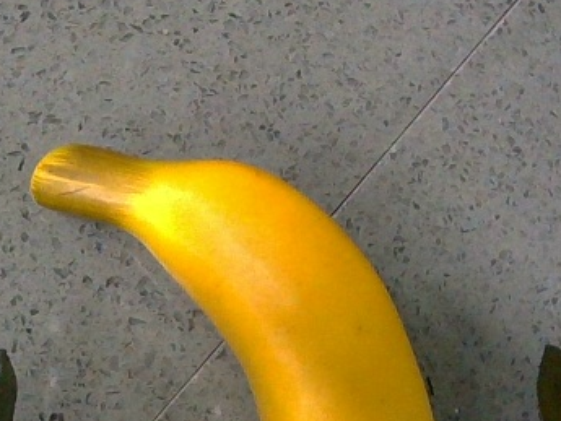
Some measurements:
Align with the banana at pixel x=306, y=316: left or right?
Right
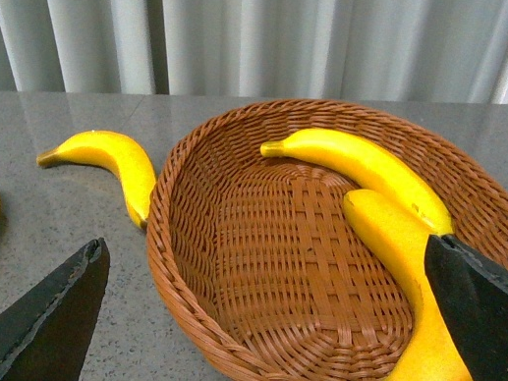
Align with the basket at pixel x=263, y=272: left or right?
Right
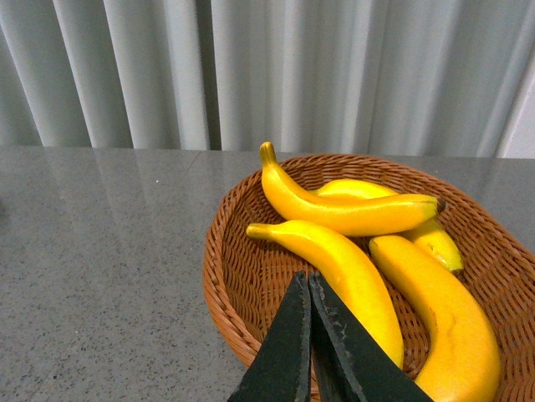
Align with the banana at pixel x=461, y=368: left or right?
Right
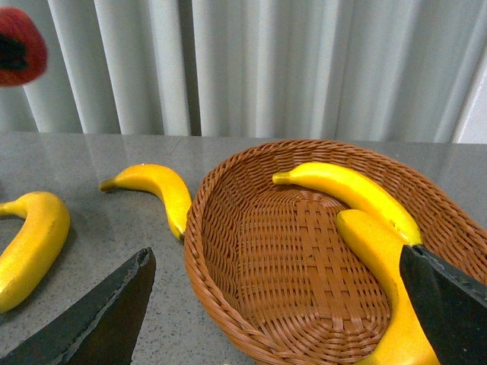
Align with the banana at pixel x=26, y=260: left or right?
Left
